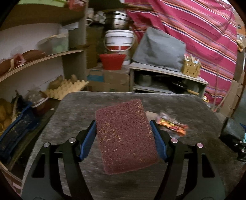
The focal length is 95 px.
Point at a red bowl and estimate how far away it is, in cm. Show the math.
Position in the image: (112, 61)
Edges: (101, 61), (123, 61)
Size in pixels = 123 - 101 = 22 px
Real size: about 17.6 cm
Distance from the camera = focal length * real size / size in pixels = 95 * 17.6 / 22 = 76.0 cm
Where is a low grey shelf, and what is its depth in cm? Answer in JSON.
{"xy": [166, 72], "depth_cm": 68.2}
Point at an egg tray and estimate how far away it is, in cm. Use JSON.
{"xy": [66, 91], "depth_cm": 56.7}
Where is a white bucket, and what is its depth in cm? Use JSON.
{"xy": [119, 40], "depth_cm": 77.0}
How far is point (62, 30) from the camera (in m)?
0.47
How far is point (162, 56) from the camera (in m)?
0.72
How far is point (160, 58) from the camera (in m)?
0.74
